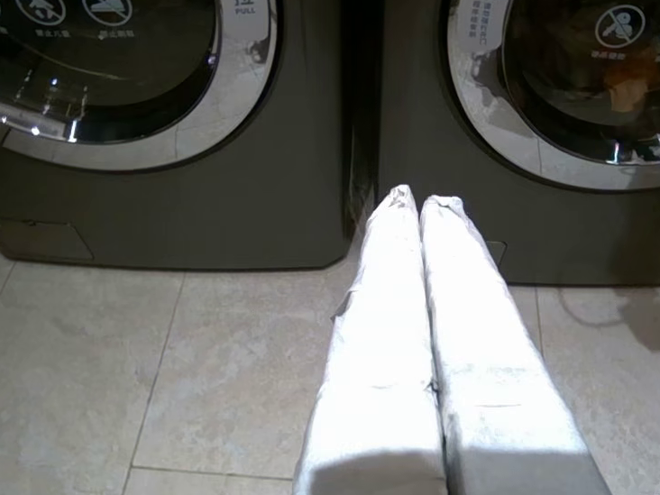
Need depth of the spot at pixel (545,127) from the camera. From the viewpoint of this photo, the spot at pixel (545,127) is 0.760 metres away.
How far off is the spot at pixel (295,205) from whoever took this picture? The spot at pixel (295,205) appears at a camera distance of 0.957 metres.
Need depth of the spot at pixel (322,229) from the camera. The spot at pixel (322,229) appears at a camera distance of 1.012 metres.
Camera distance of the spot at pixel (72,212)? The depth at the spot at pixel (72,212) is 0.982 metres.
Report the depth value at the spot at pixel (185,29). The camera is separated from the spot at pixel (185,29) by 0.698 metres.
